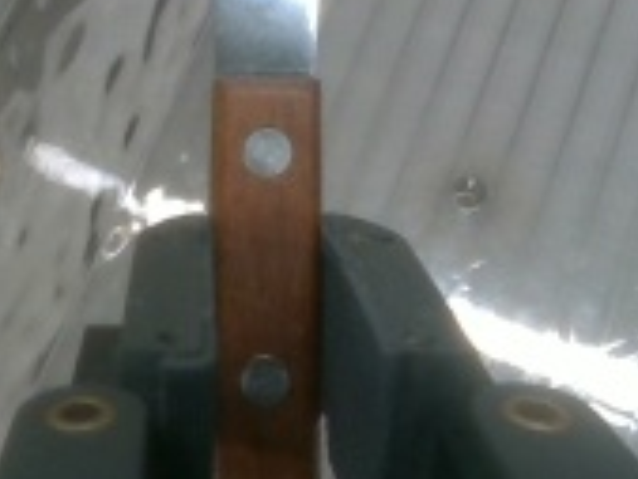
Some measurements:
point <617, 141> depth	19.6 cm
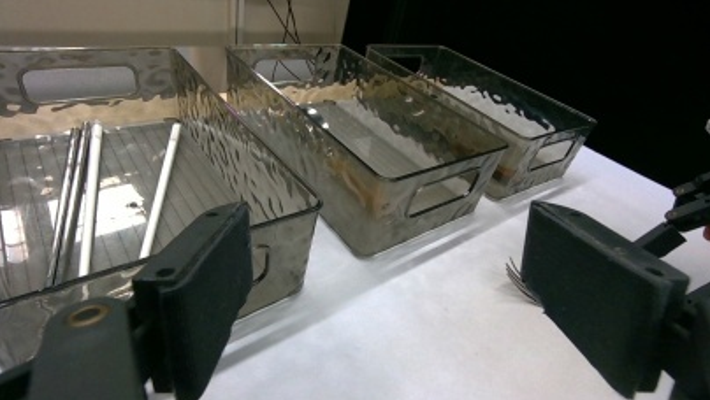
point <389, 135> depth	44.9 cm
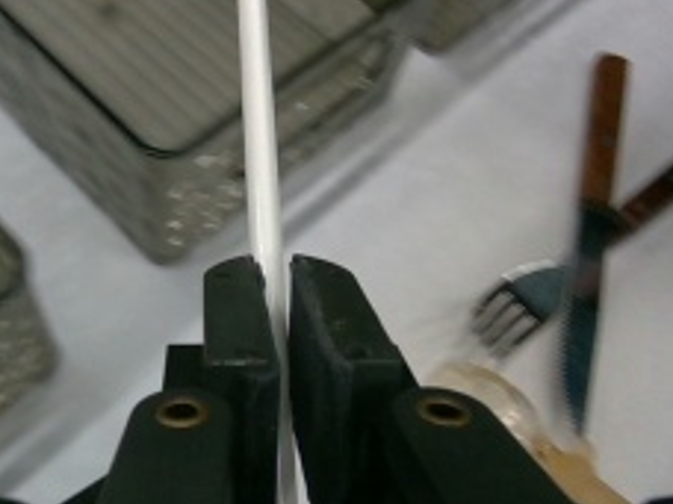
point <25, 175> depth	25.6 cm
